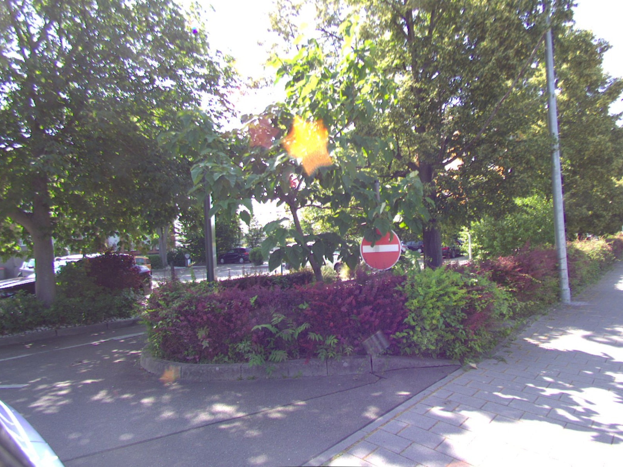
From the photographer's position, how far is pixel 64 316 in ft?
29.6

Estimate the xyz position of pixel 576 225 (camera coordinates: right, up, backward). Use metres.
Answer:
(10.64, 0.33, -15.22)

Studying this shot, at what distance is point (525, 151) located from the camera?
290 inches

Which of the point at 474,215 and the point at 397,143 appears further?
the point at 474,215

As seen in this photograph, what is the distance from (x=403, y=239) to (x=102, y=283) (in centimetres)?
894

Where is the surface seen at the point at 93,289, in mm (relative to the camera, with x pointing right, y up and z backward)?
(-5581, -1398, -10190)

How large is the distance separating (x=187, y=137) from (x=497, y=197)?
6.03 metres

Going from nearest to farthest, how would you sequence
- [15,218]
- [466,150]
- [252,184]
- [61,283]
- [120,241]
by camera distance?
[252,184] → [466,150] → [15,218] → [61,283] → [120,241]

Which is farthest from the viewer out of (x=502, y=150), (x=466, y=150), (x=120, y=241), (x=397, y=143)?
(x=120, y=241)

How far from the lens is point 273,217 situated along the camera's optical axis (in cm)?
493

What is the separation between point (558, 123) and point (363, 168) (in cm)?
463

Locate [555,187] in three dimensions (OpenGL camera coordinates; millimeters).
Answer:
(4763, 874, -7398)

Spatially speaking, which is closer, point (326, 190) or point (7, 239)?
point (326, 190)

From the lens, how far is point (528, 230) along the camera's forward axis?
12.9m

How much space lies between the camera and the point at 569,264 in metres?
7.20

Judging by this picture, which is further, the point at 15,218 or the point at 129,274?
the point at 129,274

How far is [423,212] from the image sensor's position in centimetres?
798

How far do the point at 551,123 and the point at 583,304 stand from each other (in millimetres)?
3401

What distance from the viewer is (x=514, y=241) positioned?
1325 cm

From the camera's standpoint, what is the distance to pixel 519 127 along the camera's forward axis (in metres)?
7.56

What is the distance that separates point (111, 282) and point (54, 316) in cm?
206

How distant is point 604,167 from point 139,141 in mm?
16652

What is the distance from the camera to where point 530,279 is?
5.95 meters
